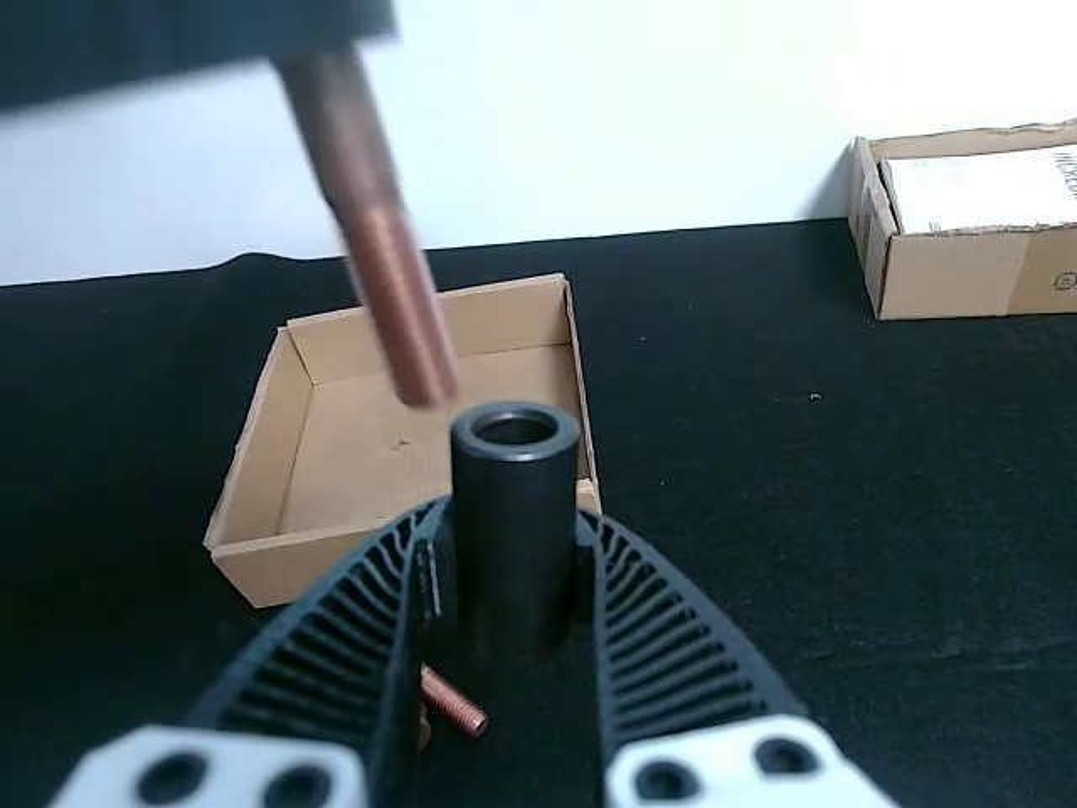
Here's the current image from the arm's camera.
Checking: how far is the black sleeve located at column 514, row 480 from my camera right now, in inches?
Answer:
roughly 4.3 in
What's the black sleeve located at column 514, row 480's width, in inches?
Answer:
roughly 0.7 in
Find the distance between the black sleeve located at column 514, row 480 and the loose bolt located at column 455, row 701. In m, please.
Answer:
roughly 0.197 m
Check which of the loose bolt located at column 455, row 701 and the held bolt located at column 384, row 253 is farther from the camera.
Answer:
the loose bolt
